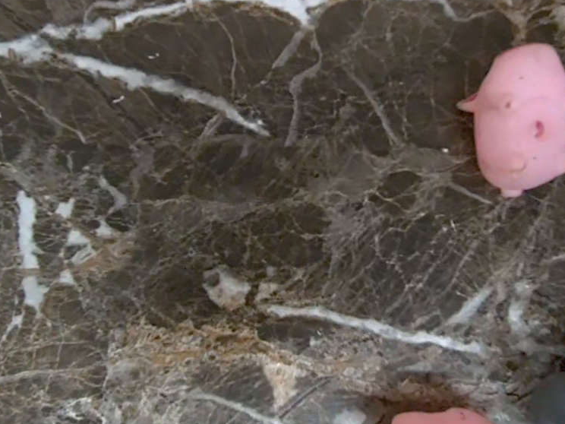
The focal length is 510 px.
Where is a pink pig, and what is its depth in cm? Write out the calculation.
Pixel: (521, 106)
Endpoints: (495, 60), (551, 179)
Apparent size = √((551 − 495)² + (179 − 60)²) = 132 px
Physical size ≈ 4.2 cm
Depth = focal length × physical size ÷ apparent size = 510 × 4.2 ÷ 132 = 16.2 cm
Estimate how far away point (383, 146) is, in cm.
19.2
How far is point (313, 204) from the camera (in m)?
0.188
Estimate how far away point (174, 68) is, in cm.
19.1
